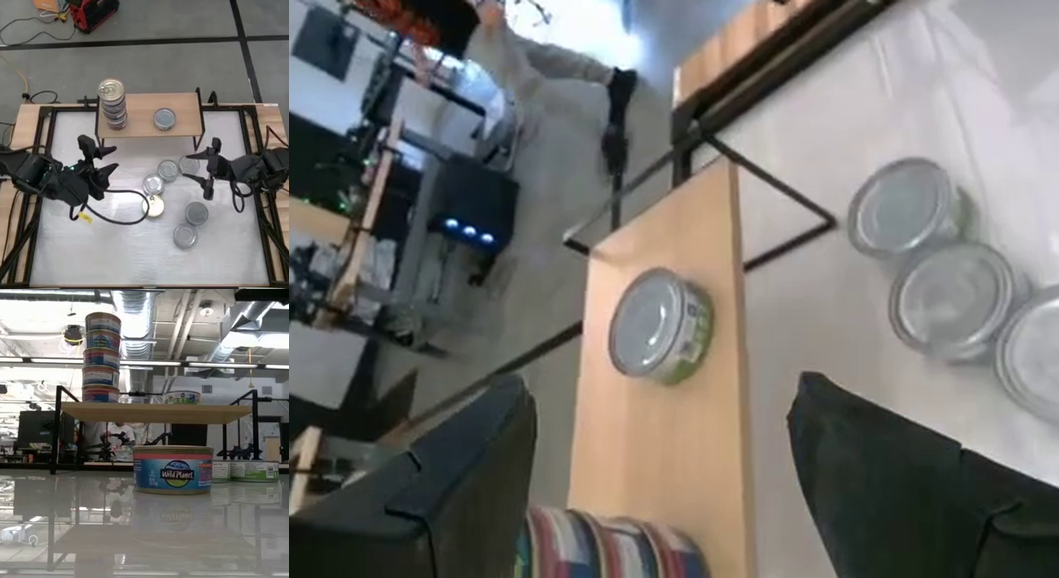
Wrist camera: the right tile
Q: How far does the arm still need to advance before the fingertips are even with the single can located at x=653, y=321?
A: 30.4cm
